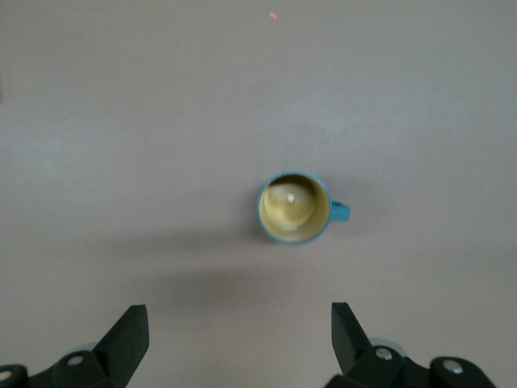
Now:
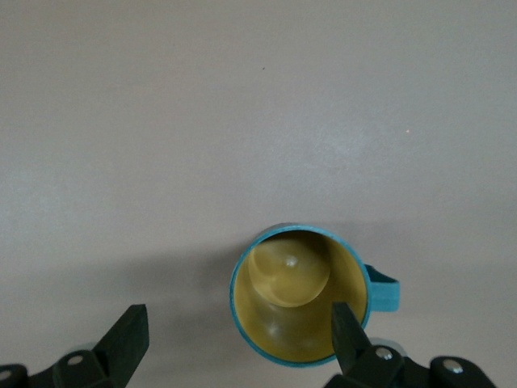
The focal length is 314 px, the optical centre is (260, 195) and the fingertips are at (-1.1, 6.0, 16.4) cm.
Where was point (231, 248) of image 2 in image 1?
[253, 188]
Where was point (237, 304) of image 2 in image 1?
[261, 215]
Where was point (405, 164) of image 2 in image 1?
[369, 141]
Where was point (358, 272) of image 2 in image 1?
[327, 203]
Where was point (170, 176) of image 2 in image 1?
[215, 141]
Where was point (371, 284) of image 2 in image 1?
[333, 207]
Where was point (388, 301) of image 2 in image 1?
[341, 215]
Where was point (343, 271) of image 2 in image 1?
[321, 204]
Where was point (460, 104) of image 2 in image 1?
[408, 104]
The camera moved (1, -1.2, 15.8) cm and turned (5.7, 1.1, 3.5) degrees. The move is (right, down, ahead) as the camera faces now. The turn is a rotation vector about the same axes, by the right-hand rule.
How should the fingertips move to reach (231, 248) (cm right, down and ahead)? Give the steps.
In image 1: (253, 188)
Lens distortion: small
Corrected for the turn = (253, 188) rotated by (-5.7, -1.1, -3.5) degrees = (247, 220)
Parallax in y = 220 - 248 = -28 px
Pixels from centre = 220 - 195 = 25 px
Depth = (focal length * move down - pixels from centre * move ahead) / parallax = (314 * (-1.2) - 25 * 15.8) / (-28) = (-376.8 - 395) / (-28) = -771.8 / (-28) = 27.6 cm
Right of the camera = (x - centre x) * depth / focal length = (231 - 260) * 27.6 / 314 = -2.5 cm
Down from the camera = (y - centre y) * depth / focal length = (248 - 195) * 27.6 / 314 = 4.7 cm
Offset = (right, down, depth) - fingertips = (-2.5, 4.7, 27.6) - (-1.1, 6.0, 16.4) = (-1.4, -1.3, 11.2) cm
Between the fingers? no
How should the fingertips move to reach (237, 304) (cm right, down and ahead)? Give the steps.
In image 1: (261, 215)
Lens distortion: small
Corrected for the turn = (261, 215) rotated by (-5.7, -1.1, -3.5) degrees = (257, 247)
Parallax in y = 247 - 304 = -57 px
Pixels from centre = 247 - 195 = 52 px
Depth = (focal length * move down - pixels from centre * move ahead) / parallax = (314 * (-1.2) - 52 * 15.8) / (-57) = (-376.8 - 821.6) / (-57) = -1198.4 / (-57) = 21.0 cm
Right of the camera = (x - centre x) * depth / focal length = (237 - 260) * 21.0 / 314 = -1.5 cm
Down from the camera = (y - centre y) * depth / focal length = (304 - 195) * 21.0 / 314 = 7.3 cm
Offset = (right, down, depth) - fingertips = (-1.5, 7.3, 21.0) - (-1.1, 6.0, 16.4) = (-0.4, 1.3, 4.6) cm
Between the fingers? no
